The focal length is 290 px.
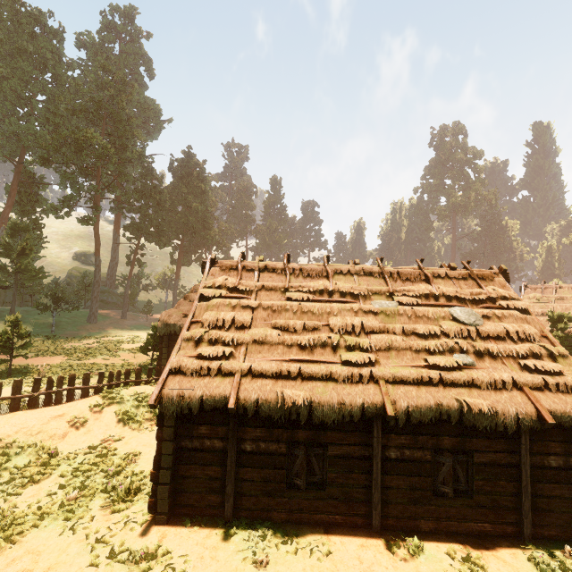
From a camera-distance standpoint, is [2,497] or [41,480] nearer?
[2,497]

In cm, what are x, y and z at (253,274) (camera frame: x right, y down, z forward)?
(-134, -46, 1177)

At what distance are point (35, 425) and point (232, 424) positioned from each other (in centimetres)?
912

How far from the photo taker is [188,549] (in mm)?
6809

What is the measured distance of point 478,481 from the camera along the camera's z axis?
780cm

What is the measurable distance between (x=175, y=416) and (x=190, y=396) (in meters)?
0.67

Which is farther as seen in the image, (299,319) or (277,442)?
(299,319)

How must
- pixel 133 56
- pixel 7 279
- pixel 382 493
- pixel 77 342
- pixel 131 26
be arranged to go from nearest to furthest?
pixel 382 493, pixel 77 342, pixel 7 279, pixel 133 56, pixel 131 26

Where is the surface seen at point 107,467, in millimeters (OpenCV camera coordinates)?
(-6010, 6131, 9641)

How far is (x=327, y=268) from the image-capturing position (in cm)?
1173

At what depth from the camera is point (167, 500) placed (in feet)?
25.0

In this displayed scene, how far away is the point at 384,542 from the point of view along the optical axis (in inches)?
283

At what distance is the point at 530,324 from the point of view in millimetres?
9914

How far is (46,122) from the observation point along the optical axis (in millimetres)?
44906

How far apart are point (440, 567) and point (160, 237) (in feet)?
159

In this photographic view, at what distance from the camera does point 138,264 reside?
47.4 metres

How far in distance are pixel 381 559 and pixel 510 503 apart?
13.2ft

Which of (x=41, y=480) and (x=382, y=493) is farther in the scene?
(x=41, y=480)

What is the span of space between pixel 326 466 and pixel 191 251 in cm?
5374

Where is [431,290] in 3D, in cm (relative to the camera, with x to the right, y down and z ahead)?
(560, 16, 1103)

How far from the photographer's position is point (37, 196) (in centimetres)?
4972

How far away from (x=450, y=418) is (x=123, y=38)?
265 ft

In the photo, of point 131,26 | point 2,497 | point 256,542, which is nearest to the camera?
point 256,542
